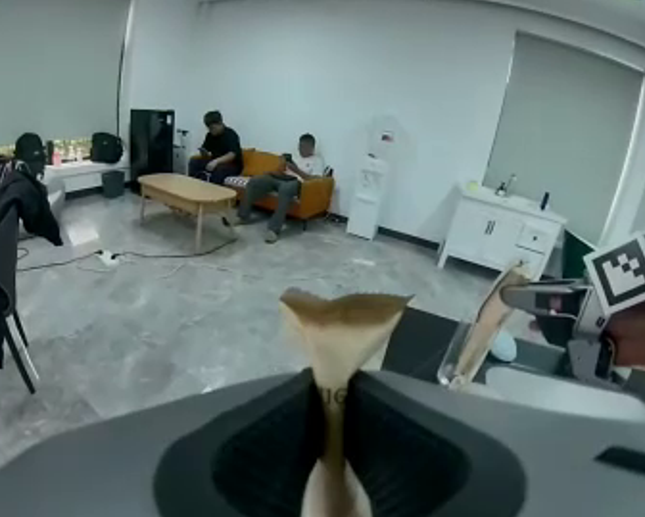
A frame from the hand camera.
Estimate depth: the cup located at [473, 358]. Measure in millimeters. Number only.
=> 395
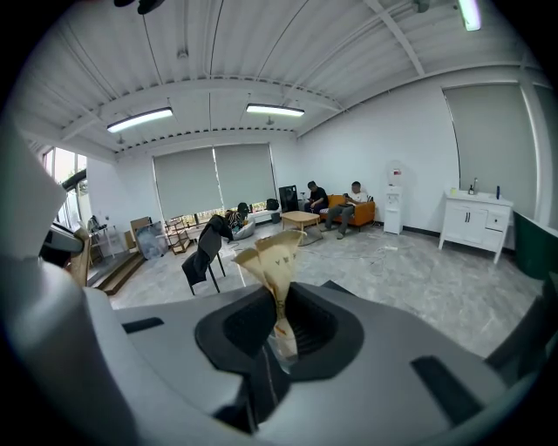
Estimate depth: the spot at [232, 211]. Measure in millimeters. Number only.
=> 3565
